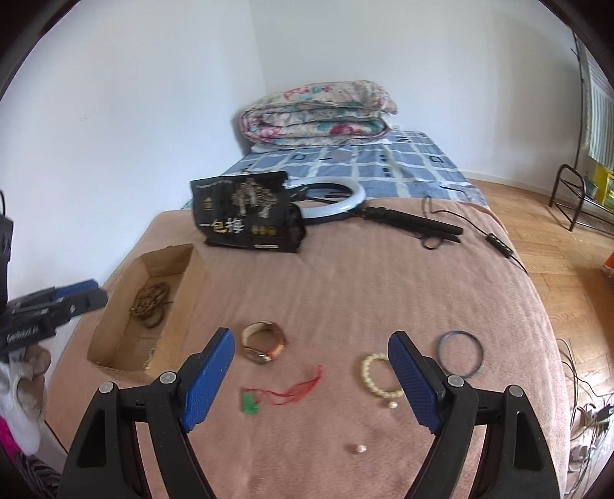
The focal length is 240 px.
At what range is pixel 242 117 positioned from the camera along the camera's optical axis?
0.94 metres

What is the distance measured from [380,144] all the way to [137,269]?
1072mm

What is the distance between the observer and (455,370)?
0.23m

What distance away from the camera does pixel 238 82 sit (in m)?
0.95

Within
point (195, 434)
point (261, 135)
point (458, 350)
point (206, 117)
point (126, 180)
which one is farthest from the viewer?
point (261, 135)

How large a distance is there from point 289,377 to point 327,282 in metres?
0.16

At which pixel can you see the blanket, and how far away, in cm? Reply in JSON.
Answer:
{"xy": [364, 288], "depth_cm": 35.0}

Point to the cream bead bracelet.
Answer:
(378, 374)

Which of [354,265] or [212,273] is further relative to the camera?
[212,273]

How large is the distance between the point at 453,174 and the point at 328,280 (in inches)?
25.89

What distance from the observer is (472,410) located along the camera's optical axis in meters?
0.05

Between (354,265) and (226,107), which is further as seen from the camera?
(226,107)

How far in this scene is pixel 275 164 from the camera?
0.90 metres

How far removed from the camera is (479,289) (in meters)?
0.31

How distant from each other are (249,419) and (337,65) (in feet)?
5.42

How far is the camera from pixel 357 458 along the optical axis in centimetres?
18.0

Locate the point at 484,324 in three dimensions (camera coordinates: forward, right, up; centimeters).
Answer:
(26.1, 25.0, -8.2)

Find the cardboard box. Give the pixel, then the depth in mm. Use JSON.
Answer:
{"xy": [115, 357], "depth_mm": 290}

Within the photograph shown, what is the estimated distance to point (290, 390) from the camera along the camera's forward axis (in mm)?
250

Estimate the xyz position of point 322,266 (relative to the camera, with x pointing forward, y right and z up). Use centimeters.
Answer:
(40.1, 2.4, 0.0)
